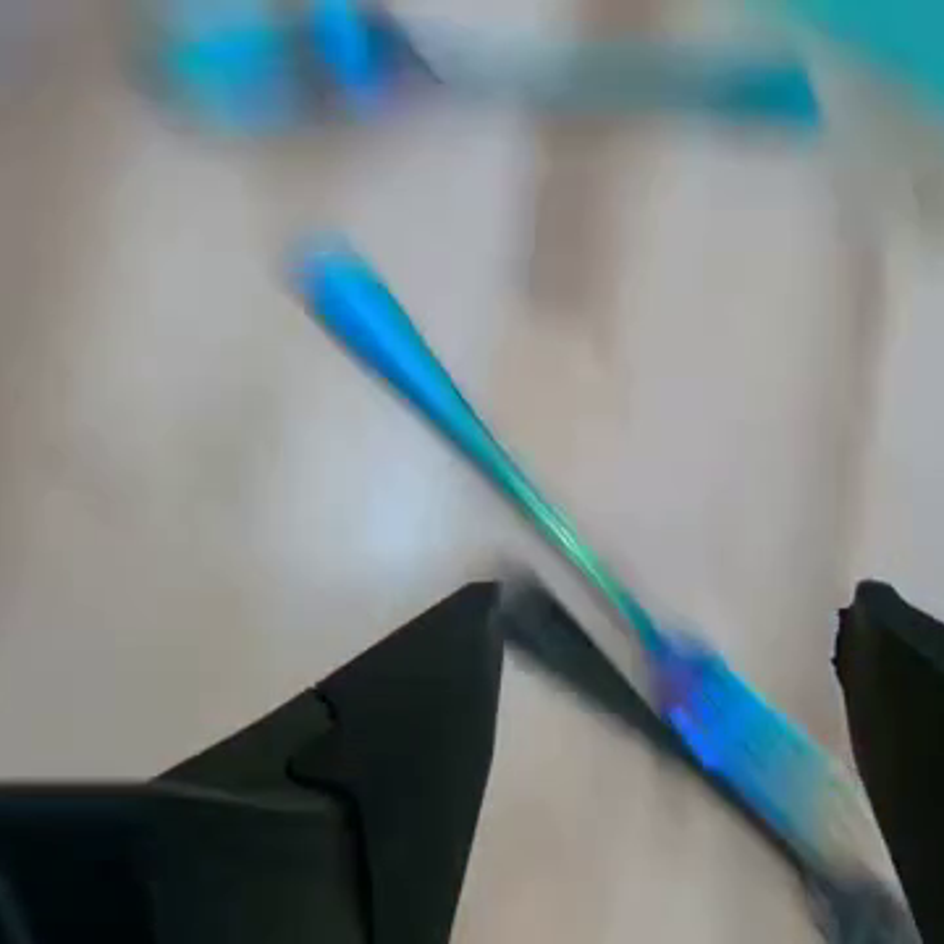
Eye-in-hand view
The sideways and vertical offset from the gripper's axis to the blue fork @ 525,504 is 2.7cm left and 3.2cm down.
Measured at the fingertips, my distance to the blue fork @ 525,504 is 12.4cm.
